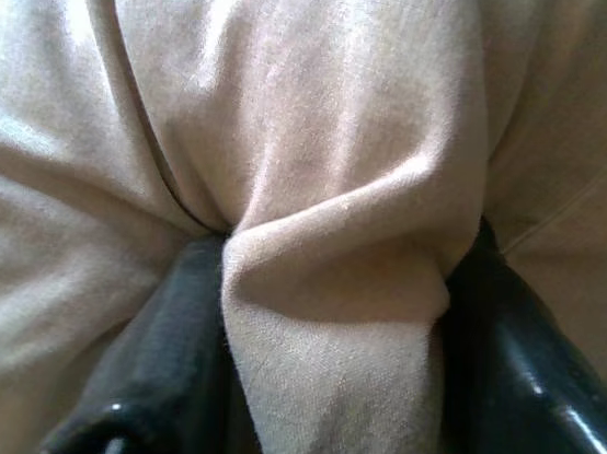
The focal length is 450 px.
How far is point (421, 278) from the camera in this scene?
6.3 centimetres

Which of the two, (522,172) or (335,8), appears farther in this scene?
(522,172)

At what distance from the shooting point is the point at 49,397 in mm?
92

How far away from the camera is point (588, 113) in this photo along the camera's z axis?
74 mm

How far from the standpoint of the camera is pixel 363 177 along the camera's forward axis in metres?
0.061

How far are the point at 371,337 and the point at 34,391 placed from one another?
0.074 m

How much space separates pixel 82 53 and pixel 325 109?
4.9 centimetres

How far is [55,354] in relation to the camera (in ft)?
0.289

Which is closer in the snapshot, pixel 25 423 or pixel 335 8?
pixel 335 8

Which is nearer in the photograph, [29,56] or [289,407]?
[289,407]

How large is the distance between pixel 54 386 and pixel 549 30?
4.40 inches

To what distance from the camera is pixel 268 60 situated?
0.218ft

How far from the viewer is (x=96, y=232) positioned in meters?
0.086

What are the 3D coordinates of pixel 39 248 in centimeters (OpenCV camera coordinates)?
(-5.2, 0.4, 8.8)

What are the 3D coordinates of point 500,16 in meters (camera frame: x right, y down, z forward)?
(0.029, -0.031, 0.062)

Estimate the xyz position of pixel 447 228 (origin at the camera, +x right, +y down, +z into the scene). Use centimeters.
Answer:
(2.1, 0.0, 6.2)

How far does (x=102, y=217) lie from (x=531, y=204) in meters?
0.085

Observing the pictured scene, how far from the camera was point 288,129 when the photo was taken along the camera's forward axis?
0.214 ft

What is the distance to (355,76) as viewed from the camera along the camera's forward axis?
6.0 cm

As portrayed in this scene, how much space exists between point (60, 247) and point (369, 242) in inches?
2.46

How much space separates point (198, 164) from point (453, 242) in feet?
0.146
